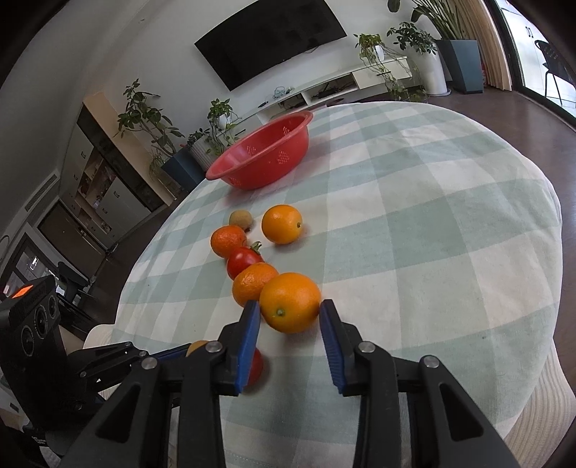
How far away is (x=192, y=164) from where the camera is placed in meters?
2.379

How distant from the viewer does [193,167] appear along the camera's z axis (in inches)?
94.58

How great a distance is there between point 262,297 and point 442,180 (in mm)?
176

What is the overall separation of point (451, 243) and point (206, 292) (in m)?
0.227

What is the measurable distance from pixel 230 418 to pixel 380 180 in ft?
0.777

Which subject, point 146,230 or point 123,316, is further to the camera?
point 146,230

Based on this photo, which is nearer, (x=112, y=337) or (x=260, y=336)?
(x=260, y=336)

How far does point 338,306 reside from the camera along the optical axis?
0.139 m

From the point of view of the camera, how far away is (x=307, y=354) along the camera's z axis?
12.6 centimetres

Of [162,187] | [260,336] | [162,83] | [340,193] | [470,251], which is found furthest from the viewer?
[162,187]

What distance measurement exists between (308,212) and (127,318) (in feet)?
1.106

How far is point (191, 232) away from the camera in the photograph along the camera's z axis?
0.350 m

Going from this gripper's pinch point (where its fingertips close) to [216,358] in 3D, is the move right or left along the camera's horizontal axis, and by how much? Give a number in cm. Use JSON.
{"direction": "left", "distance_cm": 2.9}

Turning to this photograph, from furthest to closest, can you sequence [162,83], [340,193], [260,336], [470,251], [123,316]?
[162,83] > [123,316] > [340,193] > [260,336] > [470,251]

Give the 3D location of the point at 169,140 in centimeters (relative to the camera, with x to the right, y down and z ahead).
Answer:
(-147.1, -135.0, 217.5)

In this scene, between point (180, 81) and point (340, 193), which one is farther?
point (180, 81)

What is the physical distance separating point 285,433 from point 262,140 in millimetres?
440

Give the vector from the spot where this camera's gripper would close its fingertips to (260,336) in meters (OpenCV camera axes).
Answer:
(-0.022, 0.027, 0.024)

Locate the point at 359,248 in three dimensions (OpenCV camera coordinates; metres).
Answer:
(0.053, -0.001, 0.160)

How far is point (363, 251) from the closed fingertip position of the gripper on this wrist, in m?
0.070

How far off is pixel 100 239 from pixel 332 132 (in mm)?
5868

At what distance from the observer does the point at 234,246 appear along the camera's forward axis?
0.218 m

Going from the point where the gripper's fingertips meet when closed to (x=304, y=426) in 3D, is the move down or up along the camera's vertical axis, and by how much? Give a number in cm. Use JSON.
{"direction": "down", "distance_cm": 6.2}

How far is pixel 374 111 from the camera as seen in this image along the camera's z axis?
13.12 inches

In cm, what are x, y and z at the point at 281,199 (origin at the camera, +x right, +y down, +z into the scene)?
(-0.9, -6.0, 26.1)

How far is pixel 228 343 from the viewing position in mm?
84

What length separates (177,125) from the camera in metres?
2.171
